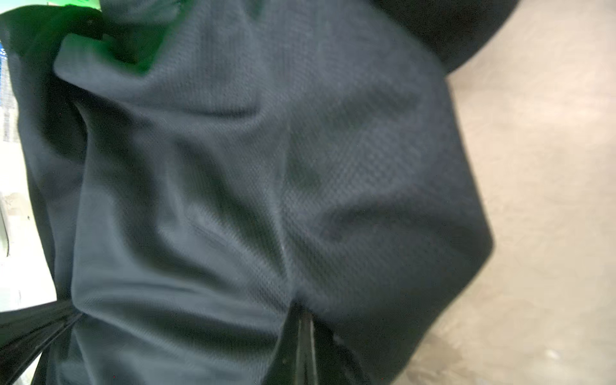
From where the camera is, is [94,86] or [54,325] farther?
[54,325]

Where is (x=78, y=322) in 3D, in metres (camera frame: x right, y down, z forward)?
(-0.160, 0.086, 0.152)

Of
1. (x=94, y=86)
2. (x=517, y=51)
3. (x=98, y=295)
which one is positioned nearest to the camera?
(x=517, y=51)

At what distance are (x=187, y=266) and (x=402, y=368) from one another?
0.101m

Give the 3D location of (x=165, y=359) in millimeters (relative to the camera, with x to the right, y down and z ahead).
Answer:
(-76, 85, 117)

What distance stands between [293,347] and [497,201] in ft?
0.253

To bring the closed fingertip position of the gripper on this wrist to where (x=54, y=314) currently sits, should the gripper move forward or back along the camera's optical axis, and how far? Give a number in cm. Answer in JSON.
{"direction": "forward", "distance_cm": 5.6}

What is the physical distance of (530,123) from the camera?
64 mm

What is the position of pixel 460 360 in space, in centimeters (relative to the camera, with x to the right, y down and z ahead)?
(5.3, 5.4, 7.4)

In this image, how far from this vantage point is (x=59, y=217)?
0.474 ft

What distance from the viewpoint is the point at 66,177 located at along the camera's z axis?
0.425 ft

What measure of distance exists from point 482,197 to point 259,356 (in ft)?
0.361

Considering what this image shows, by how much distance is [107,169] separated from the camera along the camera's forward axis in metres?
0.113

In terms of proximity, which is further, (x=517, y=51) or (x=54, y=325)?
(x=54, y=325)

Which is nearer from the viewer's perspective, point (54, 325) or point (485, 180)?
point (485, 180)

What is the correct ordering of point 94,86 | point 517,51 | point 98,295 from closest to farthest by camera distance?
point 517,51, point 94,86, point 98,295

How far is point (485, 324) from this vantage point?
0.070 meters

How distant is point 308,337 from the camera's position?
72mm

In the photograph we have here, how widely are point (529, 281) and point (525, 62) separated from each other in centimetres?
6.1

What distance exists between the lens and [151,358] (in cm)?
12.1

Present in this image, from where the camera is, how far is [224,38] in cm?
7.3

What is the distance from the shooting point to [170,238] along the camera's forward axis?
107 mm

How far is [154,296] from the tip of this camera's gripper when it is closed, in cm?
8.2

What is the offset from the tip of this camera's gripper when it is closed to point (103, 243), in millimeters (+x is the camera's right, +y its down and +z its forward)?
(-115, -23, 27)

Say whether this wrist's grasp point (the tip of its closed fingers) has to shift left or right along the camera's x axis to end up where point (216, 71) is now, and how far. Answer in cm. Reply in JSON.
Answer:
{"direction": "left", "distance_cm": 3.2}

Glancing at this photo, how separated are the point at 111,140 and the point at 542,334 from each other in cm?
19.2

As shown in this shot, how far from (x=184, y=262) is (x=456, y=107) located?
0.128m
